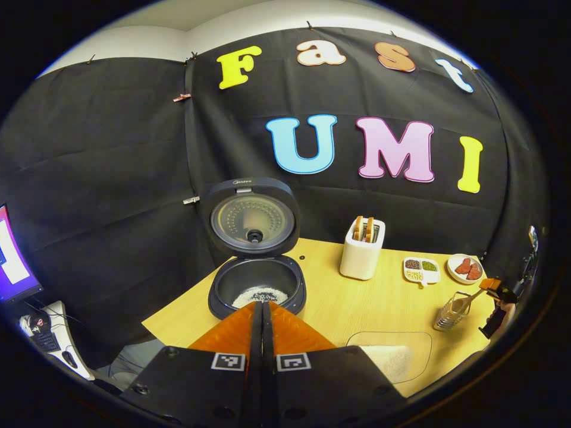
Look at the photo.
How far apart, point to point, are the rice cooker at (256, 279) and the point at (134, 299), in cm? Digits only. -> 75.1
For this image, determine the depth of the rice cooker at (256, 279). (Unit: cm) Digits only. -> 50.7
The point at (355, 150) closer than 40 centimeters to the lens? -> no
